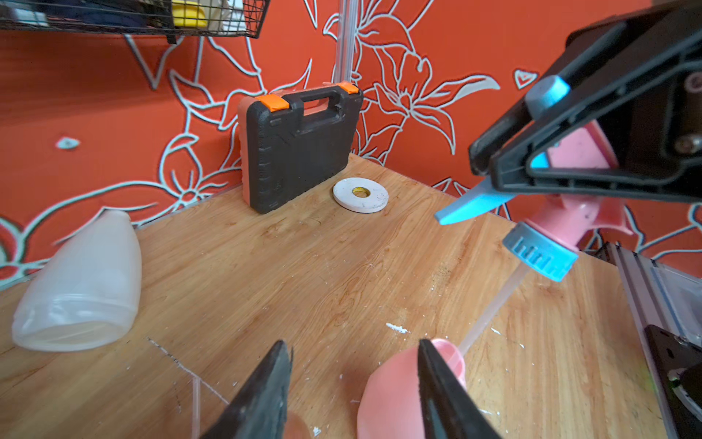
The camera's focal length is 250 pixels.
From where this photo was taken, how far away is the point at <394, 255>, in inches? 16.5
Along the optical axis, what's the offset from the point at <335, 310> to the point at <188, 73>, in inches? 3.1
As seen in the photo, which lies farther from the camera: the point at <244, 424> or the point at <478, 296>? point at <478, 296>
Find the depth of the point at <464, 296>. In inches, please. 14.7
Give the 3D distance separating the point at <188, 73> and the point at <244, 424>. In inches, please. 19.7
